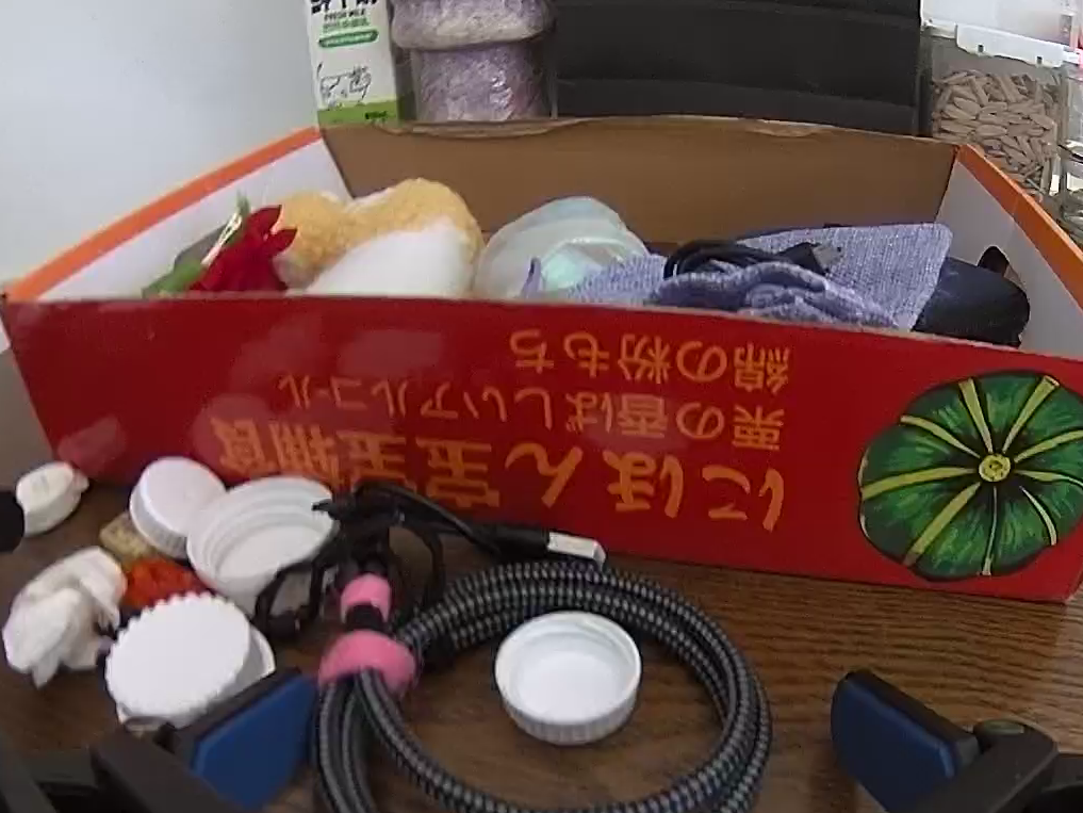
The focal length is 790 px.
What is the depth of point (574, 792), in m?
0.15
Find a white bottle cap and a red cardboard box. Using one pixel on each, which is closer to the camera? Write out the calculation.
White bottle cap: at (568, 676), depth: about 16.1 cm
Red cardboard box: at (576, 455), depth: about 18.3 cm
Depths: 16.1 < 18.3
Closer: white bottle cap
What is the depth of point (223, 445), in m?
0.21
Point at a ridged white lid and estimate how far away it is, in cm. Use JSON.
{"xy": [179, 663], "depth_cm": 15.6}
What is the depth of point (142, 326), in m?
0.19
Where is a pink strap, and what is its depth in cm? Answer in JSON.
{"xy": [365, 647], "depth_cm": 14.5}
